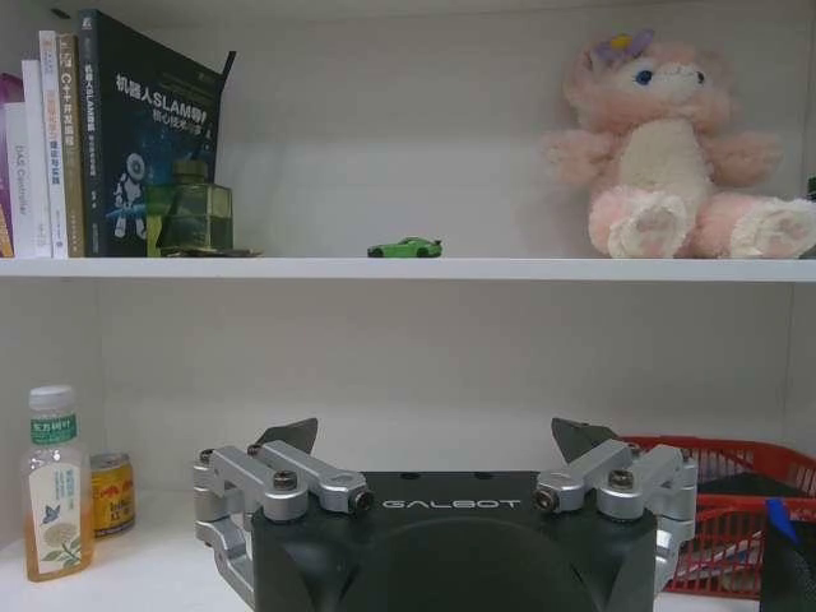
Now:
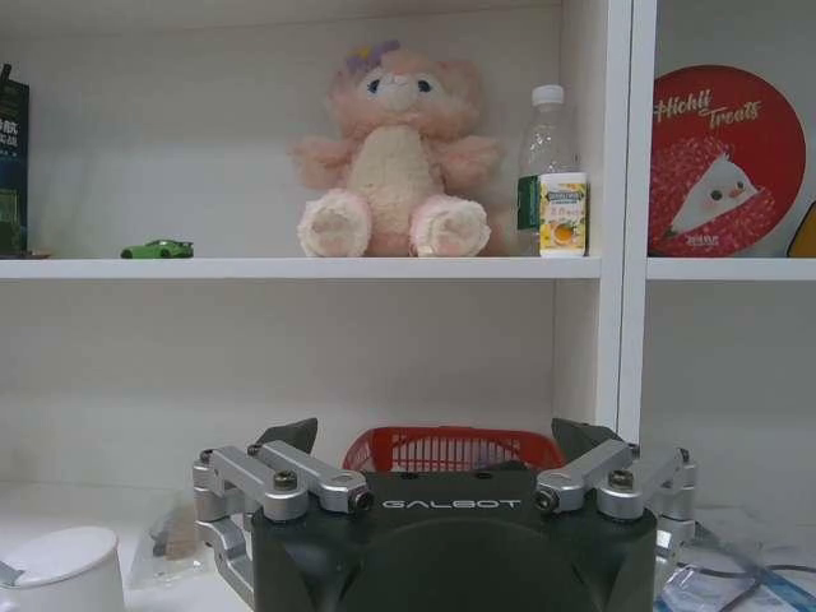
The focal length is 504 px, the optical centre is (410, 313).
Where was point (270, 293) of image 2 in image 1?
[480, 295]
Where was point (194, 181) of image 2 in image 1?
[400, 176]
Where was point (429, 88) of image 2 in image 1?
[703, 80]
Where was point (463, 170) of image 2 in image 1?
[744, 167]
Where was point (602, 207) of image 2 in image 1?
out of view
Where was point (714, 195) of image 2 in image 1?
out of view
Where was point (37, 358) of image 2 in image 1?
[216, 362]
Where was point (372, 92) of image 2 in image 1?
[642, 83]
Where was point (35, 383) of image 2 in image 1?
[212, 388]
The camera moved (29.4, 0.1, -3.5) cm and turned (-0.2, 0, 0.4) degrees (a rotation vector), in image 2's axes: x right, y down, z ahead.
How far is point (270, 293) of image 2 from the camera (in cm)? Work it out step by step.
Match in image 1: (480, 295)
Lens distortion: small
Corrected for the turn = (480, 295) rotated by (0.2, 0, -0.4) degrees = (480, 293)
Disparity in x = 480 - 270 = 210 px
Pixels from centre = 480 - 410 = 70 px
Depth = (focal length * move right - pixels from centre * move ahead) / disparity = (504 * 29.4 - 70 * (-3.5)) / 210 = (14817.6 - (-245)) / 210 = 15062.6 / 210 = 71.7 cm
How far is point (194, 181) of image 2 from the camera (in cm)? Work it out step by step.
Match in image 1: (400, 176)
Lens distortion: small
Corrected for the turn = (400, 176) rotated by (0.2, 0, -0.4) degrees = (399, 174)
Disparity in x = 399 - 194 = 205 px
Pixels from centre = 399 - 410 = -11 px
Depth = (focal length * move right - pixels from centre * move ahead) / disparity = (504 * 29.4 - (-11) * (-3.5)) / 205 = (14817.6 - 38.5) / 205 = 14779.1 / 205 = 72.1 cm
